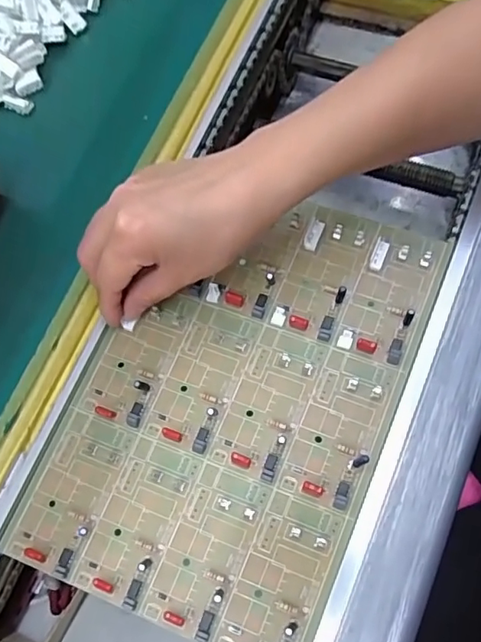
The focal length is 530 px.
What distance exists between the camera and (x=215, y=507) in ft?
0.970

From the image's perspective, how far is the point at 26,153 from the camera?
1.352 feet

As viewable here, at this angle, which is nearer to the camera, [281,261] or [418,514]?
[418,514]

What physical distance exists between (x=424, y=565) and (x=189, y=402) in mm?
165

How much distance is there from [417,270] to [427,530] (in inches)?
6.67

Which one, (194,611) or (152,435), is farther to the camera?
(152,435)

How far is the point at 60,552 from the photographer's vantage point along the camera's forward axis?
286mm

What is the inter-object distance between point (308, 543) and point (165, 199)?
0.667 feet

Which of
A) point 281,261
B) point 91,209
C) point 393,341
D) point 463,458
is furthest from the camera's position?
point 91,209

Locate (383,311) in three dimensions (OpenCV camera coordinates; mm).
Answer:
(92, 0, 351)

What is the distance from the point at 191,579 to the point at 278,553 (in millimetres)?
52

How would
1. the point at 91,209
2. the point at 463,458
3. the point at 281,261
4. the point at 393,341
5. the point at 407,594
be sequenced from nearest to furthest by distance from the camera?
the point at 407,594, the point at 463,458, the point at 393,341, the point at 281,261, the point at 91,209

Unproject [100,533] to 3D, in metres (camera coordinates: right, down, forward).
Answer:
(-0.082, 0.128, 0.291)

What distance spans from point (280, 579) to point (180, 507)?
7.1 cm

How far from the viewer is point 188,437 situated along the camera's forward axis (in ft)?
1.038

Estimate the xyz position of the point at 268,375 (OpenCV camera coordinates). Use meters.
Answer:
(0.018, 0.039, 0.334)

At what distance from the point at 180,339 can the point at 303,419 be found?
0.311ft

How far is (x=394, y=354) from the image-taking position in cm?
33.2

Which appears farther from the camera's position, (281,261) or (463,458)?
(281,261)

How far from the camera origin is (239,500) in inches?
11.68

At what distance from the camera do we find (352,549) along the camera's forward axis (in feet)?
0.952

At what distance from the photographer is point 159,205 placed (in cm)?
29.4

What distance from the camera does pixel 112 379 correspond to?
337 millimetres
